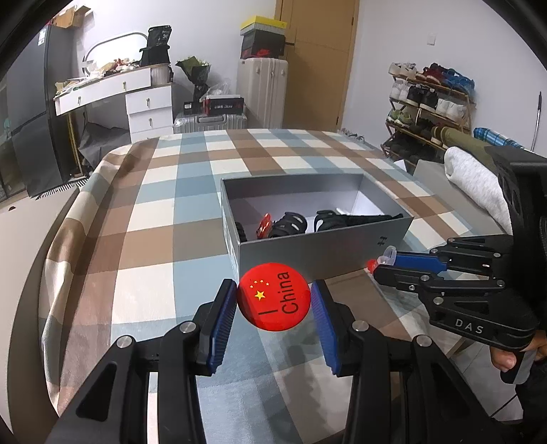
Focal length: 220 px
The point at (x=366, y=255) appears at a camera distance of 20.7 cm.
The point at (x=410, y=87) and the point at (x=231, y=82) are 146.0 cm apart.
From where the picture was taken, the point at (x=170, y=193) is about 30.7 cm away.
